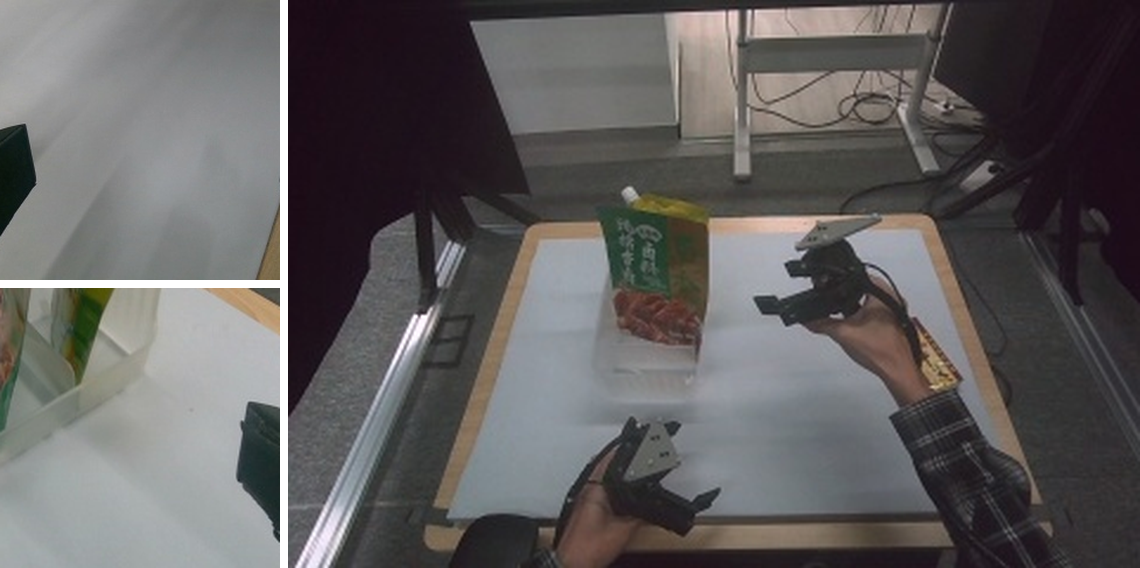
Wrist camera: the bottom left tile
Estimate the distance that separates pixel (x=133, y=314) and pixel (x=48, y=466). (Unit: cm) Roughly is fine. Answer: 15 cm
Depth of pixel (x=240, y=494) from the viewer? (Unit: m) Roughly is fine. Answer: 0.28 m
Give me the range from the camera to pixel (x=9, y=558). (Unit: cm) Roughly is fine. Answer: 24 cm
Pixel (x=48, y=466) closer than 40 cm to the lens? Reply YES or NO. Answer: YES
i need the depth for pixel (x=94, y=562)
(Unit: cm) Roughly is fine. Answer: 24 cm
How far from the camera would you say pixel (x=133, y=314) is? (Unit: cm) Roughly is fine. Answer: 32 cm
